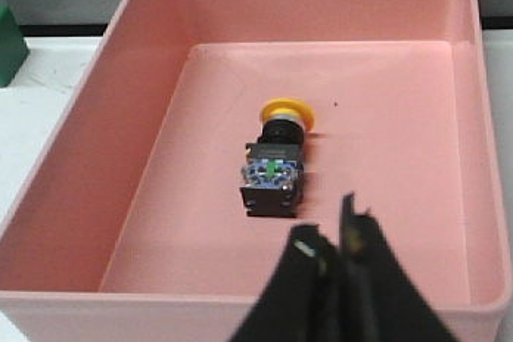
from the fingertips, is the pink bin at 128,261 under 60 centimetres away
Answer yes or no.
Yes.
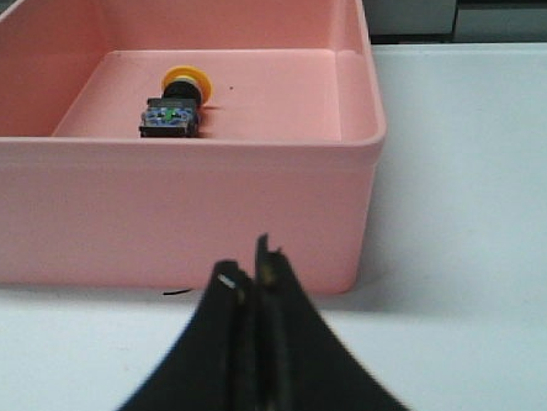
from the fingertips, is the pink bin at 19,153 under 9 centimetres away
Answer yes or no.
No.
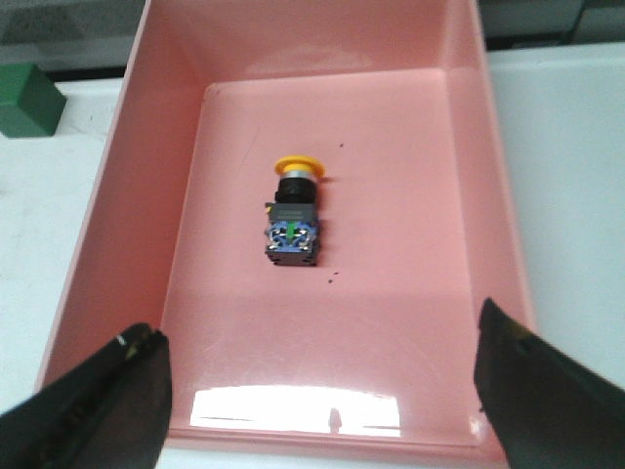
from the fingertips, is the pink bin at 298,362 under 33 centimetres away
Answer yes or no.
Yes.
